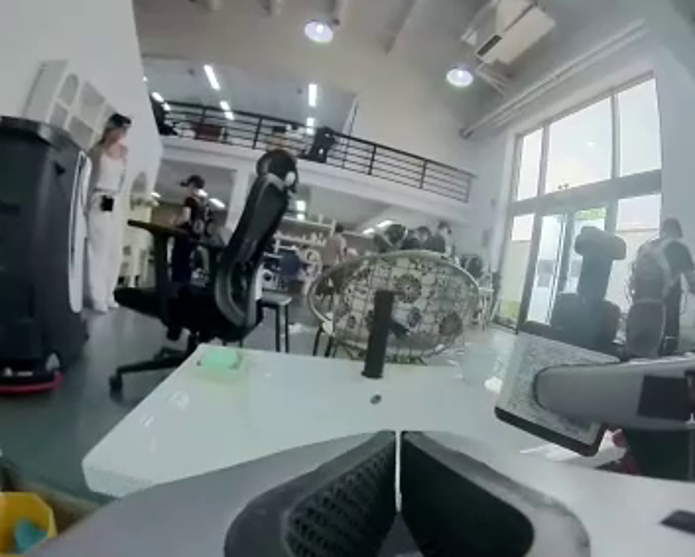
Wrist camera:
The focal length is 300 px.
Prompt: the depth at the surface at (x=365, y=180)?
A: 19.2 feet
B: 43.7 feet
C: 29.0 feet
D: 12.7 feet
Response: A: 19.2 feet

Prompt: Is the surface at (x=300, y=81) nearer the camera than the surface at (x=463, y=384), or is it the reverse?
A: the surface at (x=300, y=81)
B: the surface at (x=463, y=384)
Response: B: the surface at (x=463, y=384)

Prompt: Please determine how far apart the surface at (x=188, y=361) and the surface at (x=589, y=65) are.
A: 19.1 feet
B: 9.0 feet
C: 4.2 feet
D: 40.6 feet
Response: A: 19.1 feet

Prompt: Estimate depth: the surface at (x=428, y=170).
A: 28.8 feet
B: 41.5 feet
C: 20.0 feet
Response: C: 20.0 feet

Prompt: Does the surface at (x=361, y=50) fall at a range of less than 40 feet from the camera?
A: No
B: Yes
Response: B: Yes

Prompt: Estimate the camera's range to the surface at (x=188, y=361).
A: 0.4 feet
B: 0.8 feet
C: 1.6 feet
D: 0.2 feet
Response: C: 1.6 feet

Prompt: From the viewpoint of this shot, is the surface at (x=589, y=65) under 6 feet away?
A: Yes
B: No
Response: B: No

